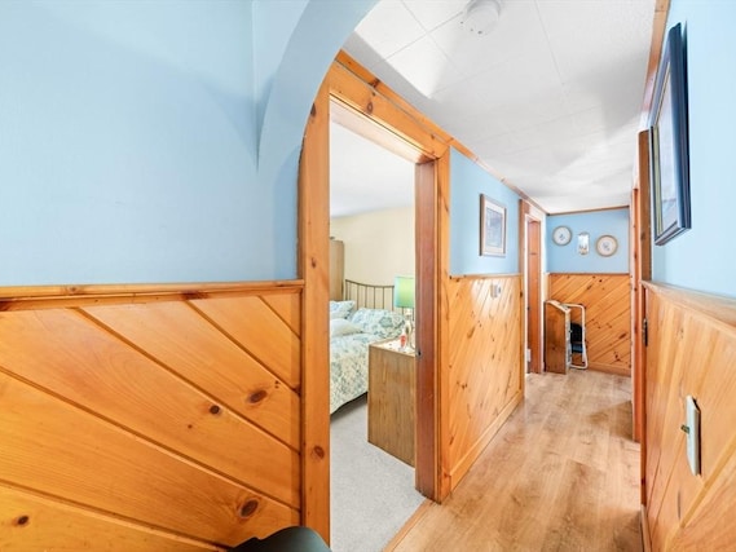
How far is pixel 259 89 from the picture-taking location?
961 mm

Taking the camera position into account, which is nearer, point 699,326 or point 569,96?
point 699,326

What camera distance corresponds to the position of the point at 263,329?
3.20ft

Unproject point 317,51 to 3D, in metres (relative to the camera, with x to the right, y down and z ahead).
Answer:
(-0.14, -0.64, 0.87)

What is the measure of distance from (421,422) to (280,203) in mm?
1595

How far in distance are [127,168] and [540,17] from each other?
53.6 inches

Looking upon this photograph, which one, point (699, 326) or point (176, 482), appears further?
point (176, 482)

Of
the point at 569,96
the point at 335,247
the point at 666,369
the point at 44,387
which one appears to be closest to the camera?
the point at 44,387

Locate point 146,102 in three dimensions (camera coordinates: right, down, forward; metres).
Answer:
(-0.54, -0.43, 0.78)

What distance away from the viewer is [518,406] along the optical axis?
3076 millimetres

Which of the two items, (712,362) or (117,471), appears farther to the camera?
(117,471)

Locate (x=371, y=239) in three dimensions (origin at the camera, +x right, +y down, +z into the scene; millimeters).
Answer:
(82, -578, 4851)

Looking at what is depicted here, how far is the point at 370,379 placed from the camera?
249 centimetres

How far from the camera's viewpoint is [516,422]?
2778 millimetres

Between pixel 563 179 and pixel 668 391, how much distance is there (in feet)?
7.89

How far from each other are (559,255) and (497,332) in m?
2.67

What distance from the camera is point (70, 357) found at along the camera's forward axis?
2.22 ft

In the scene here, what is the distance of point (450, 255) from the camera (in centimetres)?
198

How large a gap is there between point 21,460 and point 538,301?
14.8ft

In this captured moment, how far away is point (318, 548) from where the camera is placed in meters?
0.82

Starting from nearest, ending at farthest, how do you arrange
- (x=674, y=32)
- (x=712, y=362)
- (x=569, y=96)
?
(x=712, y=362), (x=674, y=32), (x=569, y=96)

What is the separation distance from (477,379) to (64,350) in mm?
2303

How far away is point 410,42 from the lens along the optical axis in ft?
3.79
